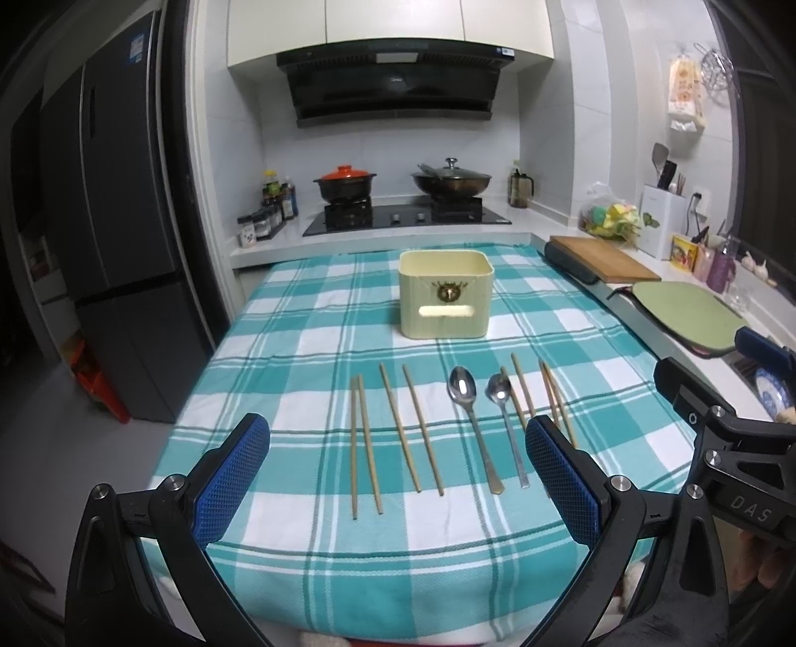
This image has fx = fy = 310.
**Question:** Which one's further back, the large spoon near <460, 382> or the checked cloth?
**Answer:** large spoon

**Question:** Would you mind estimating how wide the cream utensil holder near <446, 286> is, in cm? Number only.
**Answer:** 15.4

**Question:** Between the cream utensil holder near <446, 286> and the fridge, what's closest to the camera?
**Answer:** cream utensil holder

